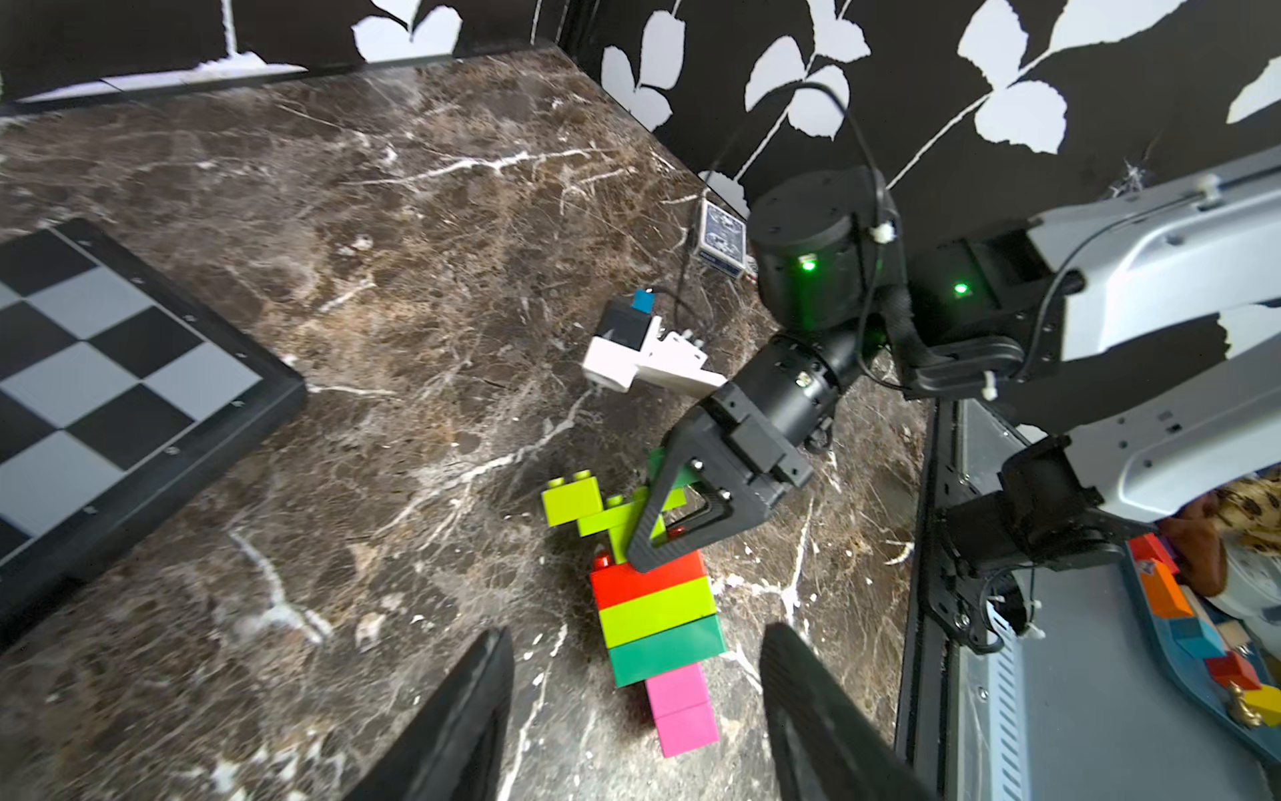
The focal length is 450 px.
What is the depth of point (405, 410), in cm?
29.6
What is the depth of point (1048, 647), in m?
0.46
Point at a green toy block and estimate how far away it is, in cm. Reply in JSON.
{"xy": [673, 649], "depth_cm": 24.8}
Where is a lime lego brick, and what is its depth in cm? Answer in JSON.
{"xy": [678, 605], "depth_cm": 25.3}
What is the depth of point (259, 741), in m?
0.20
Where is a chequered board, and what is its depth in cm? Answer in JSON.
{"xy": [122, 374], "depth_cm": 21.5}
